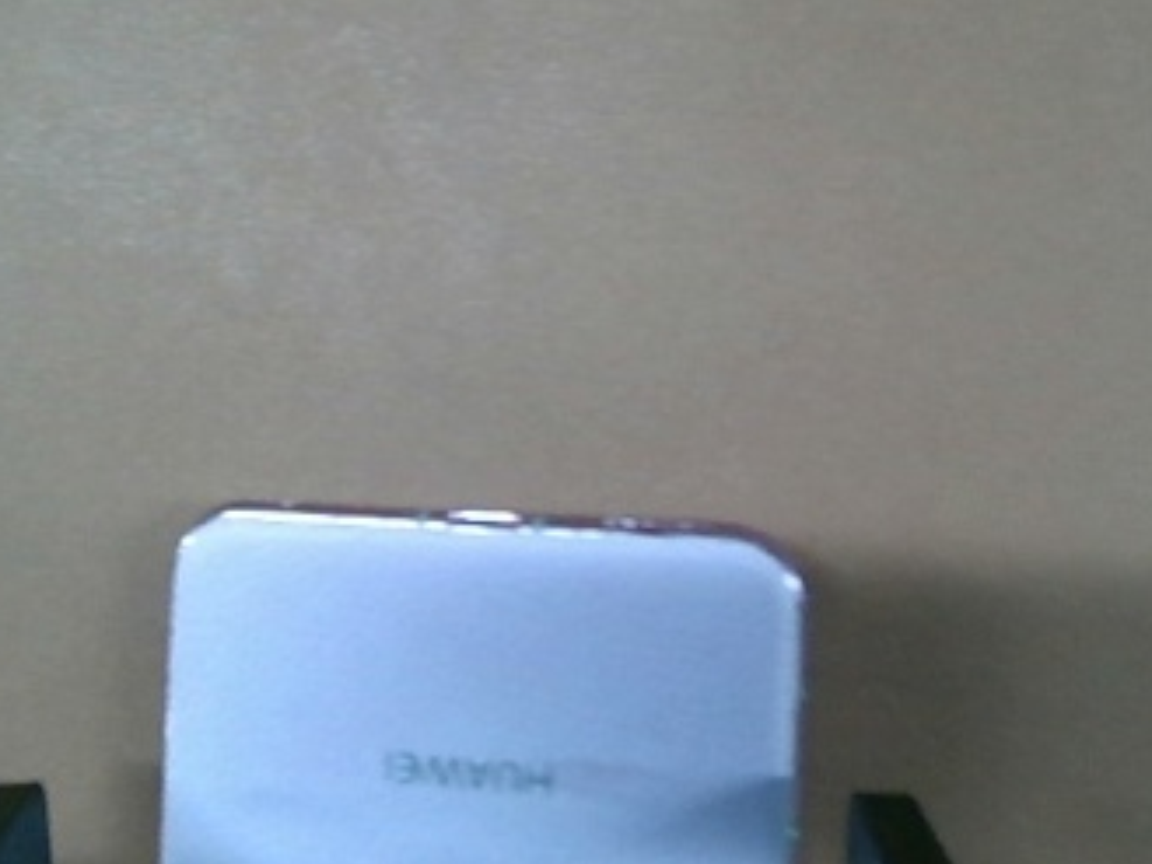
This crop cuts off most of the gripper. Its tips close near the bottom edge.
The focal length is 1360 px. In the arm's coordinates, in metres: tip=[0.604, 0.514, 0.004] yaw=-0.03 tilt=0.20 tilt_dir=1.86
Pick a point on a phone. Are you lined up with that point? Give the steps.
Phone: at (484, 746)
Spot straight below the gripper: (462, 826)
Error right in the image ≈ 0.004 m
Error up in the image ≈ 0.012 m
Image right, in the arm's axes = (cos(yaw), sin(yaw)) = (cos(-0.03), sin(-0.03)) = (1.000, -0.030)
Image up, in the arm's axes = (-sin(yaw), cos(yaw)) = (0.030, 1.000)
Move = error right * image right + error up * image up = 0.004 * (1.000, -0.030) + 0.012 * (0.030, 1.000) = (0.004, 0.012) m
New position = tip + move = (0.604, 0.514) + (0.004, 0.012) = (0.608, 0.526) m
Distance to move = sqrt(0.004^2 + 0.012^2) = 0.013 m
Lined up (within 0.02 m)? 0.013 < 0.02, so yes
